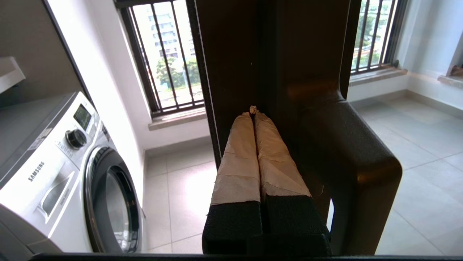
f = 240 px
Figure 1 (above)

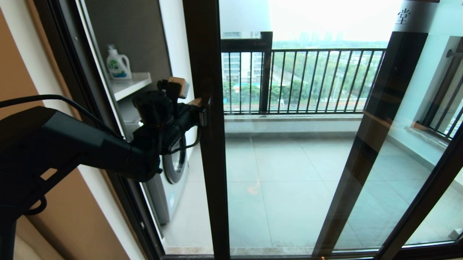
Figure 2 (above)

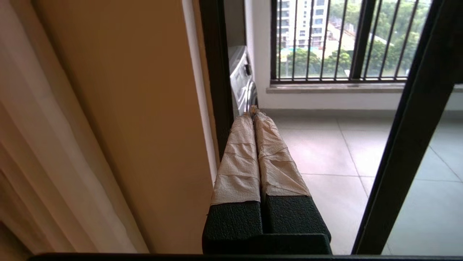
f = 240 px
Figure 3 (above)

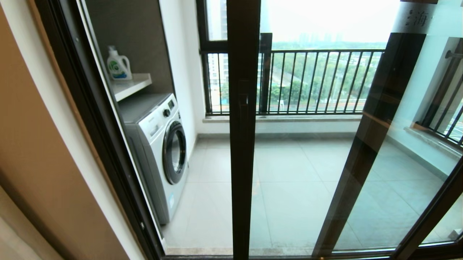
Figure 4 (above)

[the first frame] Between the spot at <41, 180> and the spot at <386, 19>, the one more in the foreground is the spot at <41, 180>.
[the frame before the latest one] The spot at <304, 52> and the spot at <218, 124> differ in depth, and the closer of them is the spot at <218, 124>.
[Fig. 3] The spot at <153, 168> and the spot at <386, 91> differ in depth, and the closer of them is the spot at <153, 168>.
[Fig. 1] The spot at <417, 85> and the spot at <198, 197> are 2.11m apart.
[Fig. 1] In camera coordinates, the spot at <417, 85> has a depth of 2.04m.
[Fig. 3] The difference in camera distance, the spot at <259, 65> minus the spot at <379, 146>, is 0.37m.
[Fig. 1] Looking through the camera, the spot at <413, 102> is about 2.05m away.
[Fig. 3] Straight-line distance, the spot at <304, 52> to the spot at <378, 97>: 0.77m.
